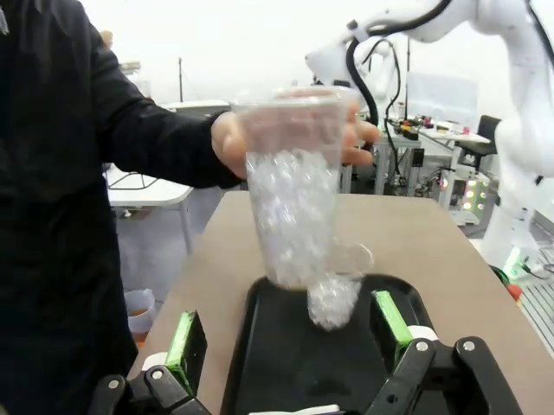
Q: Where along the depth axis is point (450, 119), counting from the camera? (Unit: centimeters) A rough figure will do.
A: Roughly 208 cm.
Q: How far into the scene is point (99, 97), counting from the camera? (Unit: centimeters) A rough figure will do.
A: Looks like 39 cm.
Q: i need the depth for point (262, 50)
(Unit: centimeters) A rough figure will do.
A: Roughly 348 cm.
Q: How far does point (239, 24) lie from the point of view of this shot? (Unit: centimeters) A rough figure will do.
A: Roughly 337 cm.
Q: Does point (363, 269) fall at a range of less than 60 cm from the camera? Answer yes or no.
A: yes
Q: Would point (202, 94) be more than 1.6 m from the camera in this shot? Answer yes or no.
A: yes
